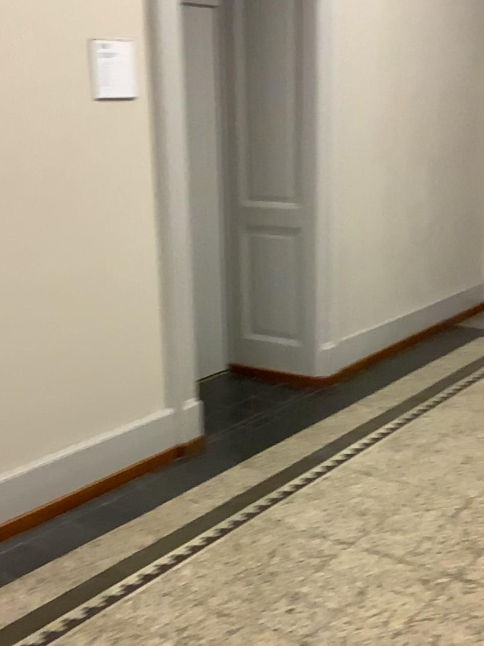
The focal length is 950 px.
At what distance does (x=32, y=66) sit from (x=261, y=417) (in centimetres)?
202

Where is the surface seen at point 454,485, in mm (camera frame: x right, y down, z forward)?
(855, 652, 3772)

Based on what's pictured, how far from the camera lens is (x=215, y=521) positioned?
353 centimetres

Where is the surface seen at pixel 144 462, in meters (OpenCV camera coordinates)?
(-0.41, 0.59, 4.01)

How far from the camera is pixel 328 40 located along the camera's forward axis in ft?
15.7

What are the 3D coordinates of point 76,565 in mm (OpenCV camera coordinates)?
(-554, 817, 3197)

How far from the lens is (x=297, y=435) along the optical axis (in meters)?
4.37

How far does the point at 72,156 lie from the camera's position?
3546mm

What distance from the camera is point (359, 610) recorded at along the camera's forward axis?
287 cm

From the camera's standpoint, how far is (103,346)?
3.80m

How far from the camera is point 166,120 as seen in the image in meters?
3.97

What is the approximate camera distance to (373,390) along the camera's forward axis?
4.94m

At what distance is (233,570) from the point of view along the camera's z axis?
3.15 meters

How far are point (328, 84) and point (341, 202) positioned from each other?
1.94 feet
